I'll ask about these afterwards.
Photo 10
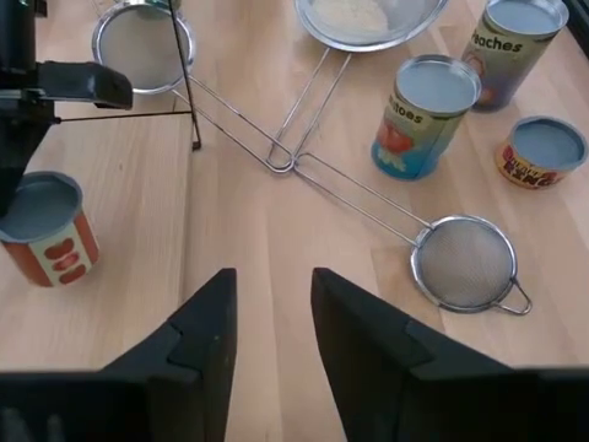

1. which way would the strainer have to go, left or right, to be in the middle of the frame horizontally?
left
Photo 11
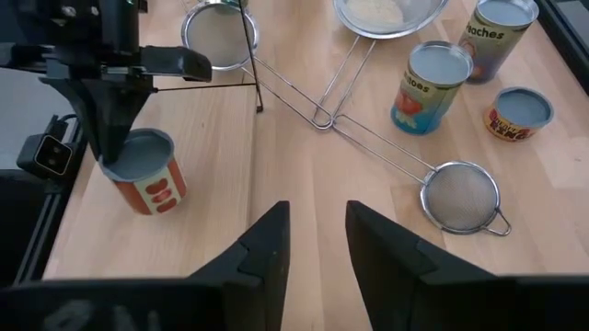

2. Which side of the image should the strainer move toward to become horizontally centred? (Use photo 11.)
left
